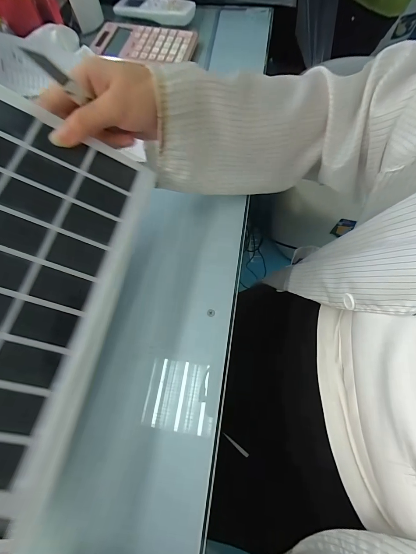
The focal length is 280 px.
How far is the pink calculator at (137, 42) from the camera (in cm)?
50.0
